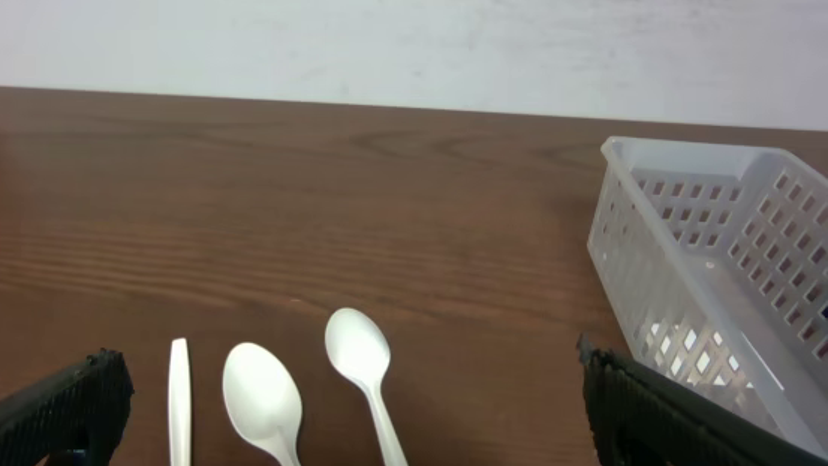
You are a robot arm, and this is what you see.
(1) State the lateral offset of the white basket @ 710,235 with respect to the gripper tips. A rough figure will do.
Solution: Looks like 10 inches to the right.
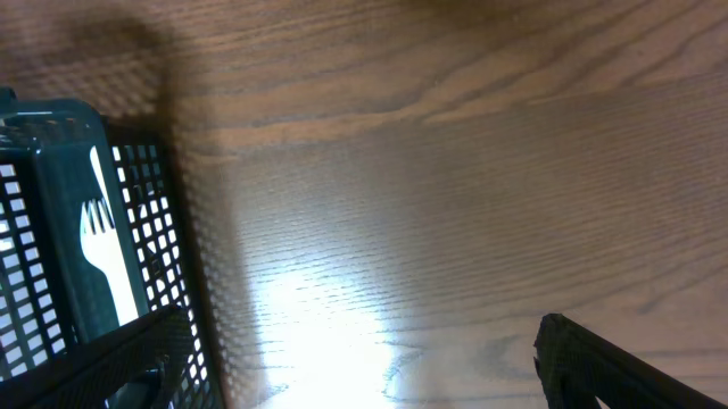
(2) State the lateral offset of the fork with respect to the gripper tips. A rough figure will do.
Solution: Looks like 8 inches to the left.
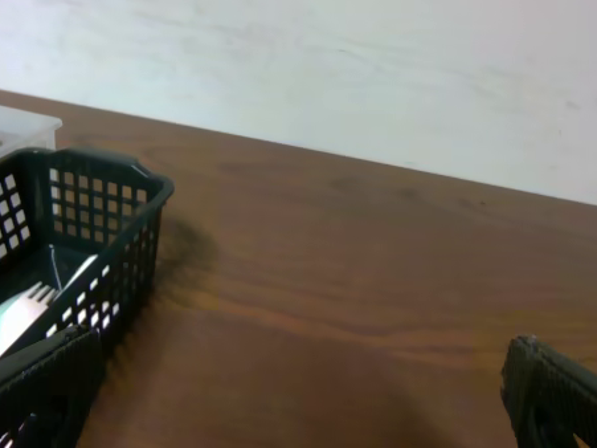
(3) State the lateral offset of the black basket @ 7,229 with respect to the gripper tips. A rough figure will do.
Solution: Looks like 9 inches to the left.
